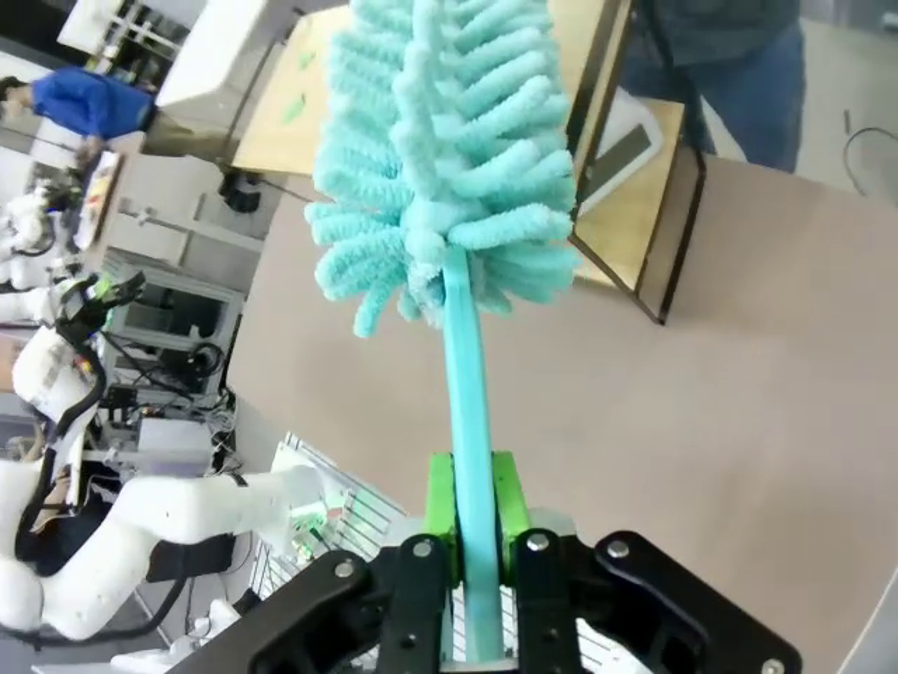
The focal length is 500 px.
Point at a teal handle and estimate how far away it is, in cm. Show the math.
Pixel: (466, 375)
Edge pixels: (453, 455), (491, 453)
Span in the image = √((491 - 453)² + (455 - 453)²) = 38 px
True span ≈ 1.0 cm
Distance = focal length · true span / span in the image = 500 · 1.0 / 38 = 13.2 cm
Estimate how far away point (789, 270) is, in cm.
48.6
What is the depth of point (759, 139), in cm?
69.8
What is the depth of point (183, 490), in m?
0.70
